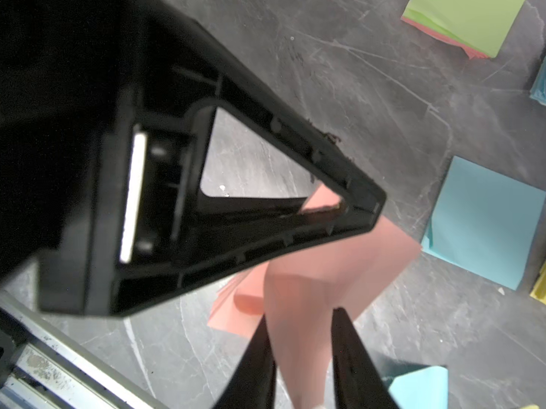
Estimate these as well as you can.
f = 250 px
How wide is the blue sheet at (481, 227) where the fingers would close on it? Around 7.7 centimetres.
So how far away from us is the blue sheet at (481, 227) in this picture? Around 19.6 centimetres.
